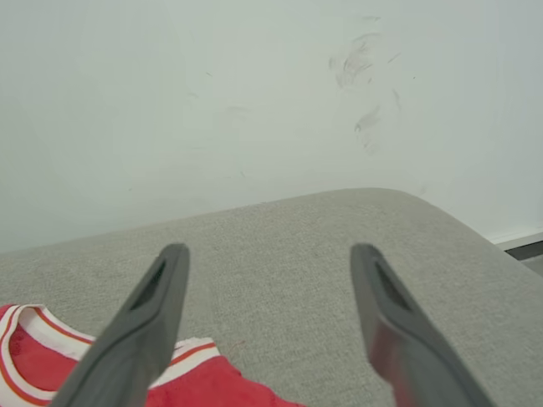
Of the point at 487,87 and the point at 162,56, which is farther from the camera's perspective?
the point at 487,87

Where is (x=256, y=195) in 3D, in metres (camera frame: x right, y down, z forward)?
(-0.025, -0.013, 0.651)

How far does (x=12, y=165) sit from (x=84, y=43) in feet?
0.608

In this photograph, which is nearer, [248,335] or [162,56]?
[248,335]

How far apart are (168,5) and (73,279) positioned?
35.9 centimetres

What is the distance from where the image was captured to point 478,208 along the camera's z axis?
80.6 centimetres

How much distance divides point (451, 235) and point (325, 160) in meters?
0.305

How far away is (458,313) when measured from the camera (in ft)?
0.923

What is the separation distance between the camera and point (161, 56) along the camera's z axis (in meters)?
0.535

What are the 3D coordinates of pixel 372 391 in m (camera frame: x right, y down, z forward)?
(0.057, 0.107, 0.225)

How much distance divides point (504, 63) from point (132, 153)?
0.616m

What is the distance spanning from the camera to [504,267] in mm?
342

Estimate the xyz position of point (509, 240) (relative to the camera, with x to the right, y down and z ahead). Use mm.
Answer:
(504, 78, 862)

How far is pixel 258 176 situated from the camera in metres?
0.640

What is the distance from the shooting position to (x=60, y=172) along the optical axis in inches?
21.63

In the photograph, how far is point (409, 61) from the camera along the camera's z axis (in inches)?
25.25

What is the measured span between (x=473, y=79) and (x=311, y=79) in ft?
0.941

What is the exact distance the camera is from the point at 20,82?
49.7cm

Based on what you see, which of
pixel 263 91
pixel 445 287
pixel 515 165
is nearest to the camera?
pixel 445 287

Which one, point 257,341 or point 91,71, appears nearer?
point 257,341

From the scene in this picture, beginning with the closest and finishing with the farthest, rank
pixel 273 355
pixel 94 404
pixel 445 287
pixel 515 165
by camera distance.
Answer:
pixel 94 404 → pixel 273 355 → pixel 445 287 → pixel 515 165

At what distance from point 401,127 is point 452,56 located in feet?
0.429

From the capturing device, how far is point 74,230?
1.918 ft
